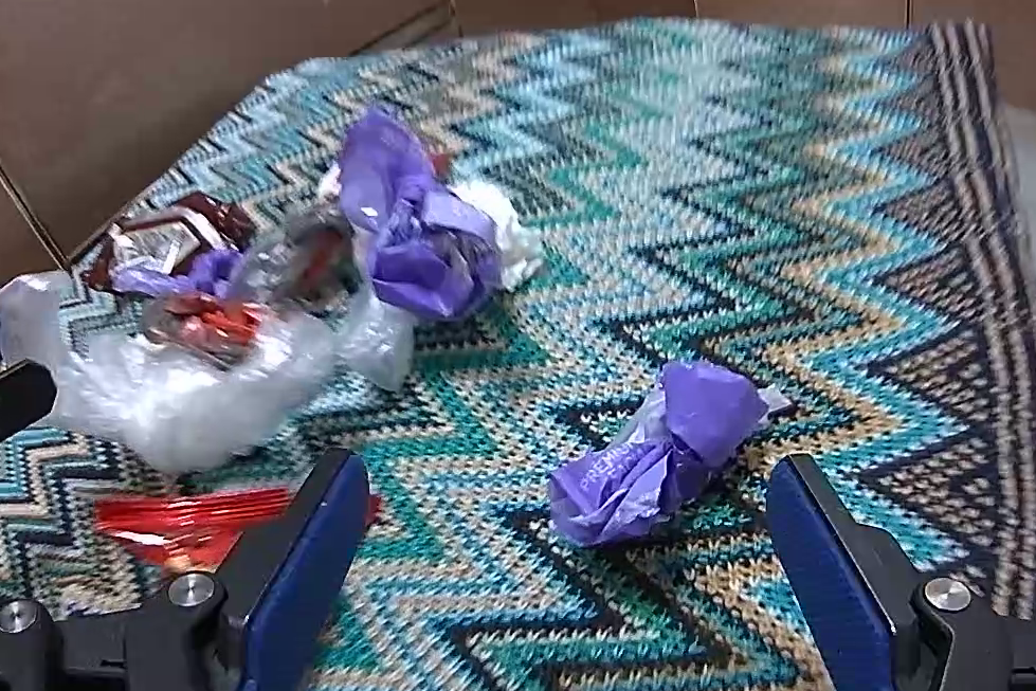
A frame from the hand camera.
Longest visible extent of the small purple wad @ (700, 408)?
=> 67 mm
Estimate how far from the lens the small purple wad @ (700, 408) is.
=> 182 mm
